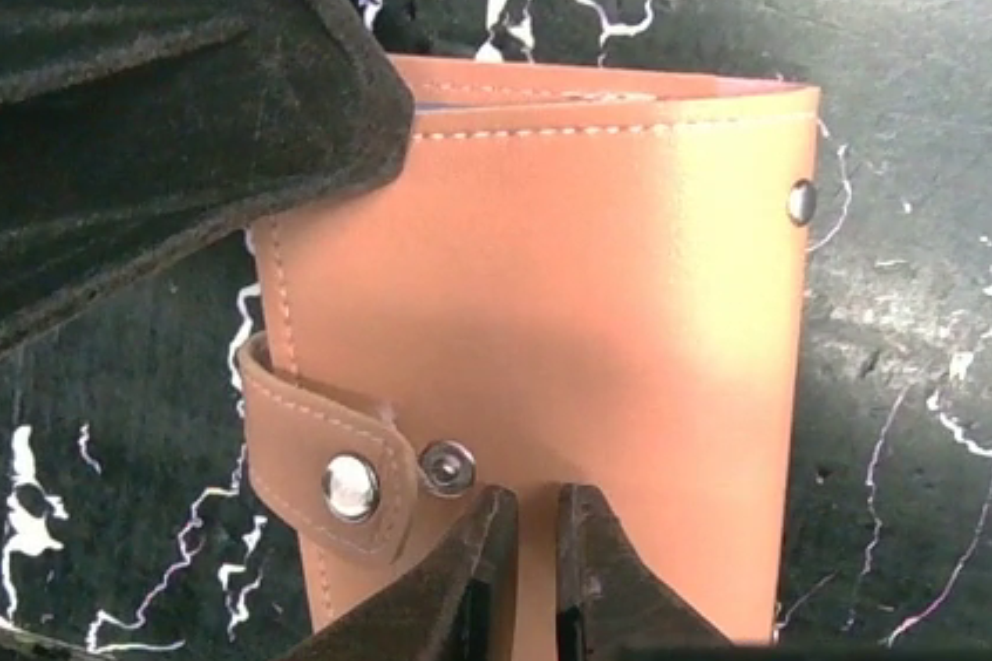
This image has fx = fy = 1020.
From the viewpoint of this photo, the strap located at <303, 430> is 0.151m away.
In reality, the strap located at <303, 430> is 0.031m wide.
